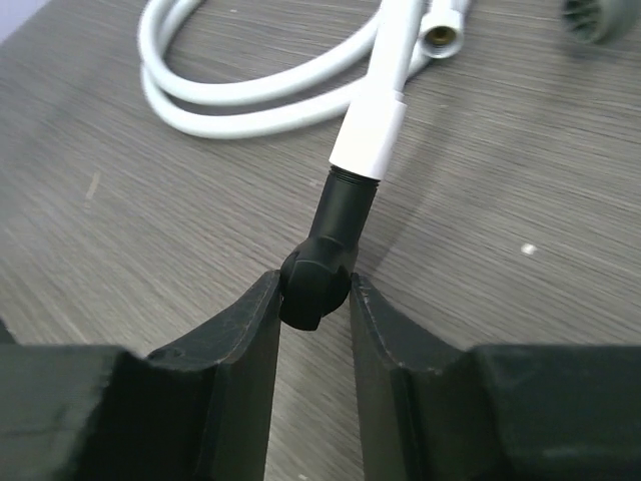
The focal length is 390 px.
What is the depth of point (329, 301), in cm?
13.5
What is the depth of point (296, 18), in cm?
29.9
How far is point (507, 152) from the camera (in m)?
0.195
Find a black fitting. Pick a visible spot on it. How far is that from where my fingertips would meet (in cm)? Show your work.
Where the fingertips would meet: at (314, 287), depth ≈ 14.9 cm
Black fitting: at (316, 271), depth ≈ 13.1 cm
Ahead = object depth - fingertip depth = 13.1 - 14.9 = -1.8 cm
Right of the fingertips ≈ 0.1 cm
Down from the fingertips ≈ -0.8 cm
Total distance = √(ahead² + right² + down²) = √((-1.8)² + 0.1² + (-0.8)²) = 2.0 cm
